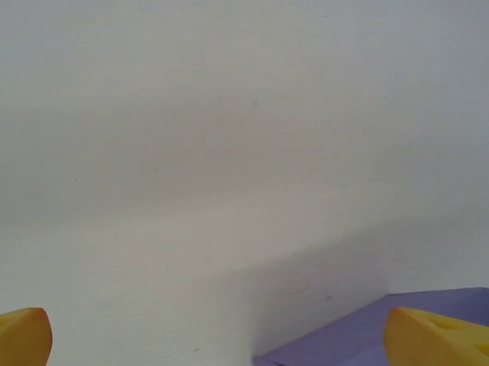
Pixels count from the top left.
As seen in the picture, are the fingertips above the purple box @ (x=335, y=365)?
Yes.

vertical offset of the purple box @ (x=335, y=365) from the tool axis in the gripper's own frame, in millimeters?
The up/down offset of the purple box @ (x=335, y=365) from the tool axis, in the tool frame, is 93 millimeters down.

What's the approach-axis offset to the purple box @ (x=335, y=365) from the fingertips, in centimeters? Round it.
Along the gripper's pointing direction, the purple box @ (x=335, y=365) lies ahead of the fingertips by 6 centimeters.

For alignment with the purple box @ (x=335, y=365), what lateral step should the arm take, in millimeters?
Laterally, the purple box @ (x=335, y=365) lies away from the gripper tips by 65 millimeters right.

